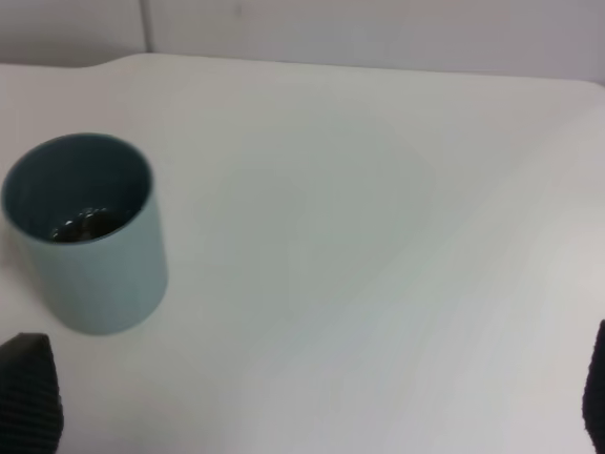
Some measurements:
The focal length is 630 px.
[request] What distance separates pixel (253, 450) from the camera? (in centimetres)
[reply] 32.7 cm.
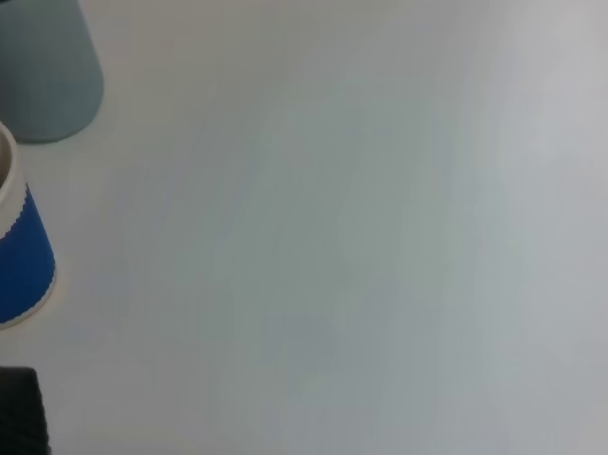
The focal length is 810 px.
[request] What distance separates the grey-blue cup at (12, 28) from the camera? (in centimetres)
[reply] 39.5 cm.
